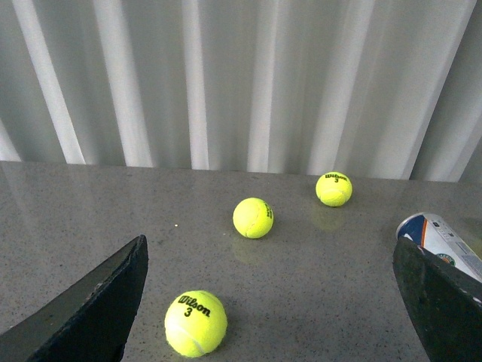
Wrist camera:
Would the test x < width / 2 evaluate to true for the can at x=424, y=228?
No.
If this photo were rotated 180 degrees, which would then sit nearer the bottom edge, the can at x=424, y=228 or the yellow-green ball at x=196, y=320?
The can.
If something were placed exactly halfway between the can at x=424, y=228 and the yellow-green ball at x=196, y=320, would it appear to the right of the can at x=424, y=228?
No.
